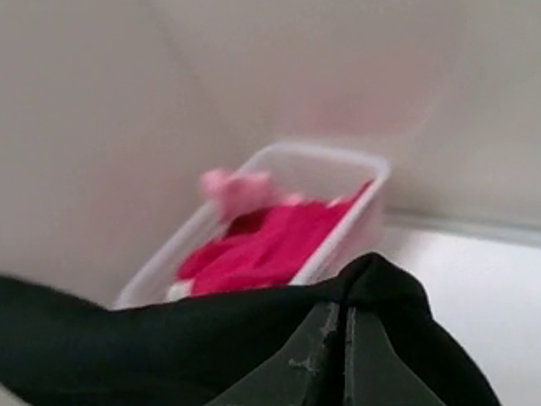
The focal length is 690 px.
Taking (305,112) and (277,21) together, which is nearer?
(277,21)

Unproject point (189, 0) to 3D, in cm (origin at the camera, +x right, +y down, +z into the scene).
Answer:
(-10.4, -26.7, 93.7)

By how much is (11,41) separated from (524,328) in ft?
2.27

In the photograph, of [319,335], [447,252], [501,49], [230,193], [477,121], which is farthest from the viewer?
[230,193]

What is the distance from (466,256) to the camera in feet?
2.81

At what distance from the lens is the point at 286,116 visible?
1003mm

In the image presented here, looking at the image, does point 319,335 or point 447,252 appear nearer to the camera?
point 319,335

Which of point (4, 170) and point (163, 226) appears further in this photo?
point (163, 226)

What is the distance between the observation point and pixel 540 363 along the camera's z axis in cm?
69.3

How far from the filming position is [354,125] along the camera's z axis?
0.92m

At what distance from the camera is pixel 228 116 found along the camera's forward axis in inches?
43.19

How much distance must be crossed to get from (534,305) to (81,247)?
59.5cm

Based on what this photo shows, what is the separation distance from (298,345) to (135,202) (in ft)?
3.04

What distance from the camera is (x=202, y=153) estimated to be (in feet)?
3.58

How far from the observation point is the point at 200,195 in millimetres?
1095

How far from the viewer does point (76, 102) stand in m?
0.94

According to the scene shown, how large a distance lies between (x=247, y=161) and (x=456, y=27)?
1.468ft

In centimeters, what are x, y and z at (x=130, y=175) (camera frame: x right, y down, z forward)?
(-19.3, -3.8, 100.7)

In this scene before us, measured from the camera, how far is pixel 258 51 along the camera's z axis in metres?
0.93

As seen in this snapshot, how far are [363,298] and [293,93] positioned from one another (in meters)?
0.83

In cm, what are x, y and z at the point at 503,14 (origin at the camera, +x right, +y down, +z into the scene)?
(22.7, -18.5, 65.0)

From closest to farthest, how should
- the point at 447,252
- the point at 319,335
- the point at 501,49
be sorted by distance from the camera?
1. the point at 319,335
2. the point at 501,49
3. the point at 447,252

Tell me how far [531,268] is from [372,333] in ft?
2.43
